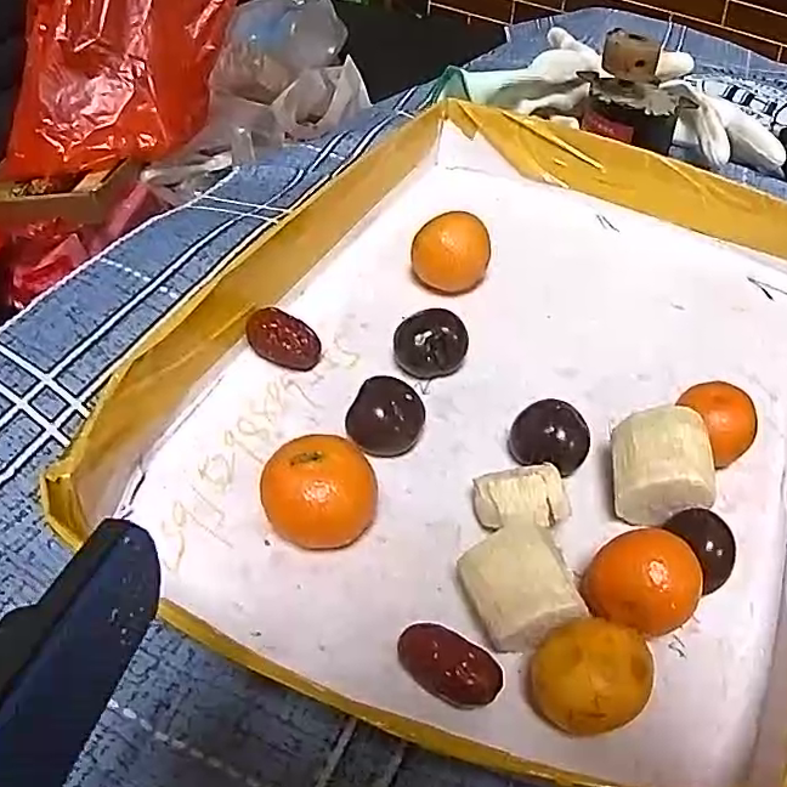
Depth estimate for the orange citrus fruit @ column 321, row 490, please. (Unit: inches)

roughly 8.4 inches

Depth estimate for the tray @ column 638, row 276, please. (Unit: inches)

roughly 14.6 inches

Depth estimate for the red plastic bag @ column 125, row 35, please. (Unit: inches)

roughly 29.7 inches

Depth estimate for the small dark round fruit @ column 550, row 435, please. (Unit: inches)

roughly 10.0 inches

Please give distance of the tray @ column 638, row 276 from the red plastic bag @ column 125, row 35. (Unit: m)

roughly 0.687 meters

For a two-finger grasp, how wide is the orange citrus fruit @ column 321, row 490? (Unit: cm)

roughly 3.5 centimeters

